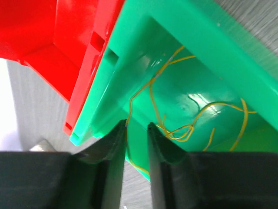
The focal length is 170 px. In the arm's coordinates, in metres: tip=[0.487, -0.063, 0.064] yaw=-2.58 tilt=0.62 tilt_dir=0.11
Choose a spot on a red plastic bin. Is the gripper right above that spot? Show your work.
Red plastic bin: pixel (43, 39)
Spot straight below the gripper: (158, 102)
Gap right in the image ≈ -0.143 m
Gap up in the image ≈ 0.047 m
Image right, in the arm's axes = (cos(yaw), sin(yaw)) = (cos(-2.58), sin(-2.58)) = (-0.846, -0.533)
Image up, in the arm's axes = (-sin(yaw), cos(yaw)) = (0.533, -0.846)
Move = gap right · image right + gap up · image up = -0.143 · (-0.846, -0.533) + 0.047 · (0.533, -0.846) = (0.146, 0.036) m
Target = tip + move = (0.487, -0.063) + (0.146, 0.036) = (0.633, -0.027) m
Length of the move = √(0.146² + 0.036²) = 0.150 m
Lined up (within 0.02 m)? 0.150 ≥ 0.02, so no
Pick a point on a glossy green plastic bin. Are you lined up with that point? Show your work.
Glossy green plastic bin: pixel (217, 52)
Spot straight below the gripper: (158, 102)
Gap right in the image ≈ 0.054 m
Gap up in the image ≈ 0.082 m
Image right, in the arm's axes = (cos(yaw), sin(yaw)) = (cos(-2.58), sin(-2.58)) = (-0.846, -0.533)
Image up, in the arm's axes = (-sin(yaw), cos(yaw)) = (0.533, -0.846)
Move = gap right · image right + gap up · image up = 0.054 · (-0.846, -0.533) + 0.082 · (0.533, -0.846) = (-0.002, -0.098) m
Target = tip + move = (0.487, -0.063) + (-0.002, -0.098) = (0.485, -0.161) m
Length of the move = √((-0.002)² + (-0.098)²) = 0.098 m
Lined up (within 0.02 m)? 0.098 ≥ 0.02, so no
